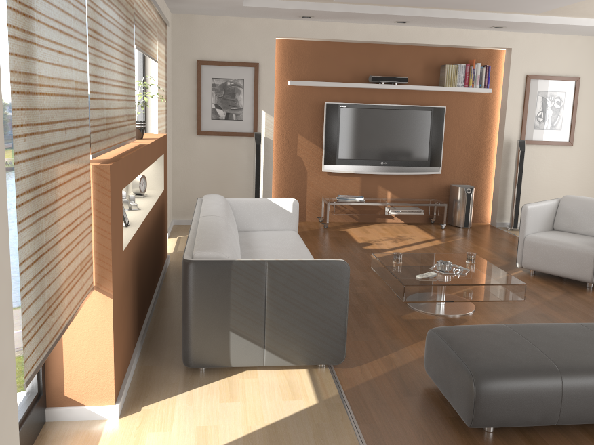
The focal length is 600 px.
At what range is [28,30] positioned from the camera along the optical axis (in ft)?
5.81

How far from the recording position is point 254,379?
3.32 meters

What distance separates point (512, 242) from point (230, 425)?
16.7 feet

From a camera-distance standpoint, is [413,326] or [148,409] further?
[413,326]

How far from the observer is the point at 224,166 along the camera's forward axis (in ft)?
24.3

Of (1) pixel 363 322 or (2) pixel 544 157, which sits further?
(2) pixel 544 157

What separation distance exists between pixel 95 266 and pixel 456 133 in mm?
6176

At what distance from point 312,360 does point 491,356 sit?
3.29 ft

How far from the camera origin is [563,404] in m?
2.76

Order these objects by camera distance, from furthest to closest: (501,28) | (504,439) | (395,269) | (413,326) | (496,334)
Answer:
(501,28) > (395,269) > (413,326) > (496,334) > (504,439)

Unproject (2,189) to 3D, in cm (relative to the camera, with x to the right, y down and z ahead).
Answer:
(-80, -9, 163)

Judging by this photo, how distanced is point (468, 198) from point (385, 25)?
244cm

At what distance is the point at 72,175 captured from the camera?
2.33 m

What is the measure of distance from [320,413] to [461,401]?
679mm

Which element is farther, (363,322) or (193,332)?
(363,322)

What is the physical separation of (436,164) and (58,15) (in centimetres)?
637

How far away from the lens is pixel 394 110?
7.68m

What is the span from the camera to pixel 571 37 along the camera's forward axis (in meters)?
7.62

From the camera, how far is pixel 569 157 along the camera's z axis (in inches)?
312

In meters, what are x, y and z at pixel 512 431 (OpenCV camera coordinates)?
(1.02, 0.99, 2.86)

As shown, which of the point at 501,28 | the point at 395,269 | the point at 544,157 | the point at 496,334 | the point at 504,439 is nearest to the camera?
the point at 504,439

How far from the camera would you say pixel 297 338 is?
3354 millimetres

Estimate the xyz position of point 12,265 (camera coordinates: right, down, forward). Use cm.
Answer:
(-115, 18, 246)
